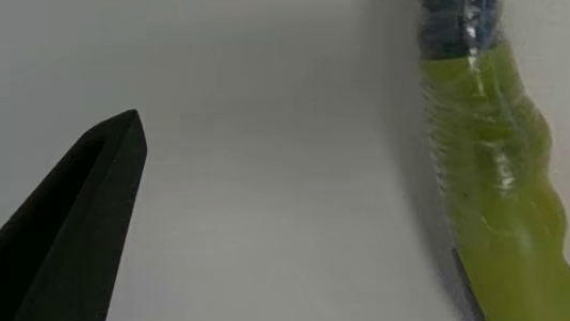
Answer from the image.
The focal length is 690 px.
1. camera to pixel (497, 115) distance pls
Report lengths in metres.
0.148 metres
2. If I'm looking through this camera, how far away is pixel (558, 222)? Report lengths in metres.
0.161 metres
3. depth check: pixel (568, 183) beyond pixel (36, 263)?
yes
4. What's the length of the vector from pixel (247, 147) to pixel (36, 263)? Report lengths in metres.
0.109 metres
